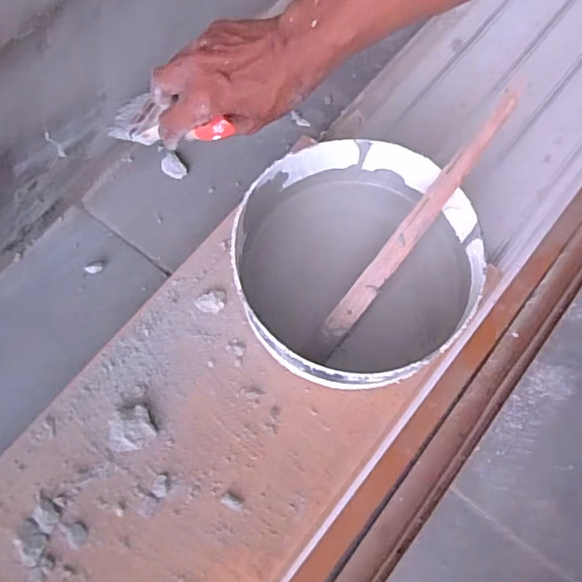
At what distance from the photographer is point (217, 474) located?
0.407m

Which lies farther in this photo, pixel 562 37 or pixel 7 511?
pixel 562 37

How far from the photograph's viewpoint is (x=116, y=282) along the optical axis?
50.8 centimetres

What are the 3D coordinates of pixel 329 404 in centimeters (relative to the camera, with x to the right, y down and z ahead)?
(3.0, 8.7, 41.7)

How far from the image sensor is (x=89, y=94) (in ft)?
1.570

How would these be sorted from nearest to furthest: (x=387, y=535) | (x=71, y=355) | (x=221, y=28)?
(x=221, y=28)
(x=387, y=535)
(x=71, y=355)

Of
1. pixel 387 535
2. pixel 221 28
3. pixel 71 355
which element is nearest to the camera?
pixel 221 28

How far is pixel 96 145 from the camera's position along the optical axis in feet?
1.704

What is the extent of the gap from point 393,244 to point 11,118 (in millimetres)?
315

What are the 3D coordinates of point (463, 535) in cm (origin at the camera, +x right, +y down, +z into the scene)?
(13.7, 19.4, 42.8)

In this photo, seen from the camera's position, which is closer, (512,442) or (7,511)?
(7,511)

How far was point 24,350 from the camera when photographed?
1.602 feet

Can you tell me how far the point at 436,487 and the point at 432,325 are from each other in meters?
0.130

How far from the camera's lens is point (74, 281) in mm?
511

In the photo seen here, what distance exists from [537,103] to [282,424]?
0.382 m

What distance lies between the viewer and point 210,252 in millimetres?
462

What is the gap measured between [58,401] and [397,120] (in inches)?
15.32

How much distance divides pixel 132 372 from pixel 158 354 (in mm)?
24

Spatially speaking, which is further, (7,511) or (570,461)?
(570,461)

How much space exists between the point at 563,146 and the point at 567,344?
18.4 centimetres

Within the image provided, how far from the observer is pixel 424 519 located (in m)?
0.428

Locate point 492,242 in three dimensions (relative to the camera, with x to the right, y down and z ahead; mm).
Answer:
(176, -42, 466)

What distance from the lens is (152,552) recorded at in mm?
391
